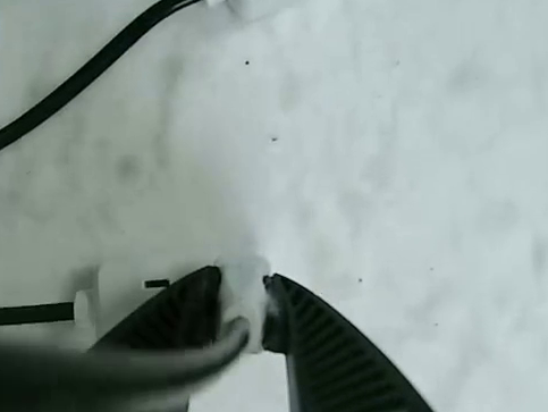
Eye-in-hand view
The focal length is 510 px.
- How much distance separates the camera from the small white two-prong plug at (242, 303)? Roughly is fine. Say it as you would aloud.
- Five inches
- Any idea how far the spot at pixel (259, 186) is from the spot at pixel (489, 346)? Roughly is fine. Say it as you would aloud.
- Four inches
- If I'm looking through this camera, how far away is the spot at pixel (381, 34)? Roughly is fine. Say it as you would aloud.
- Seven inches
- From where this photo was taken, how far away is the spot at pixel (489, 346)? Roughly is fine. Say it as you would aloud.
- Six inches
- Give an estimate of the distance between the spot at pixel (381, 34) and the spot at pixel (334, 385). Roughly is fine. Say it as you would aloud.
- Five inches
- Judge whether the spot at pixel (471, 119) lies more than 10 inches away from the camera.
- No
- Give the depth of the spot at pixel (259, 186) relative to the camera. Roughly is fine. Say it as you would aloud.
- Seven inches
